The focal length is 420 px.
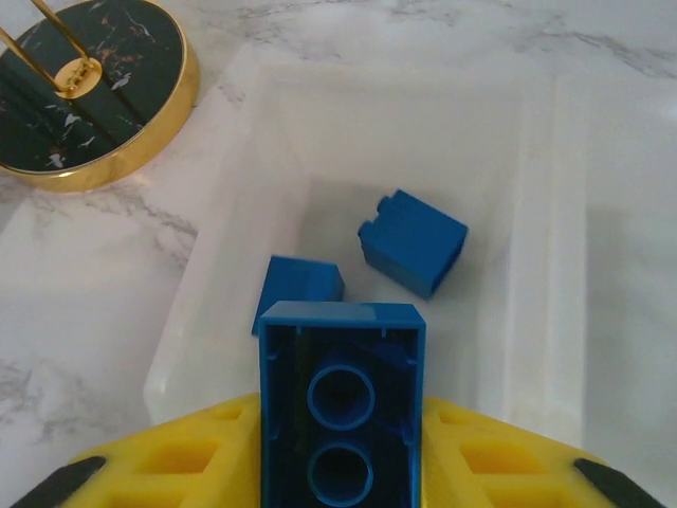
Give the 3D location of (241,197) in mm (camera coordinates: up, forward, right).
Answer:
(24, 166, -38)

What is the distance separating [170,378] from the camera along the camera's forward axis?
142mm

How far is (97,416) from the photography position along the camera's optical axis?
214 millimetres

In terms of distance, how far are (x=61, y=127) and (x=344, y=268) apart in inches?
8.13

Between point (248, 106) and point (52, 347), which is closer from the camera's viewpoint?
point (248, 106)

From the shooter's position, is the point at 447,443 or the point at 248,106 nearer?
the point at 447,443

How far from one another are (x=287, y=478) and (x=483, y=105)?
0.479ft

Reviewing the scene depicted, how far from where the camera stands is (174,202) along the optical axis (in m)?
0.26

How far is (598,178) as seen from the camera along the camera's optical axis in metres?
0.22

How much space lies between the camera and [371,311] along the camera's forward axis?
87 millimetres

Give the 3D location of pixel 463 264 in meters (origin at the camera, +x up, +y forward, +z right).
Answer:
(-0.003, 0.212, 0.064)

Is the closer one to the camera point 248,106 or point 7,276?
point 248,106

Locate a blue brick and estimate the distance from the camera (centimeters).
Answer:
[341, 365], 8.1 centimeters

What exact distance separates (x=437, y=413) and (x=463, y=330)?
0.13m

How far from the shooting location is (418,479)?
0.08m

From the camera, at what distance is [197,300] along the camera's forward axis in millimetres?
148

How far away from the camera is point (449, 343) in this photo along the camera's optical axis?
0.655 ft

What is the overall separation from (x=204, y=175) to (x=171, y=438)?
0.21 m
